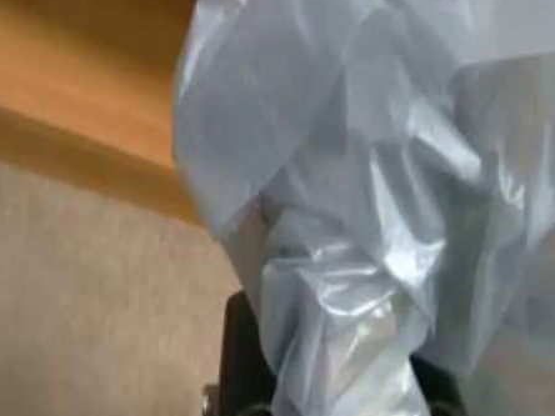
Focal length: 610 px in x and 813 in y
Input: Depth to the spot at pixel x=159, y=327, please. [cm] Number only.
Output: 53.3
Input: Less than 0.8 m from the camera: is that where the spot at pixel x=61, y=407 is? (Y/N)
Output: Y.
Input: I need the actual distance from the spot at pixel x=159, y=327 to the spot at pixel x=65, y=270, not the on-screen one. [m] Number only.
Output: 0.088
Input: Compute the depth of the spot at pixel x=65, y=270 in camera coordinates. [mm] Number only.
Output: 507
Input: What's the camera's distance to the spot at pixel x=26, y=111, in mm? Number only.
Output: 476
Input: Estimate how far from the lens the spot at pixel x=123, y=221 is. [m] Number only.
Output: 0.554
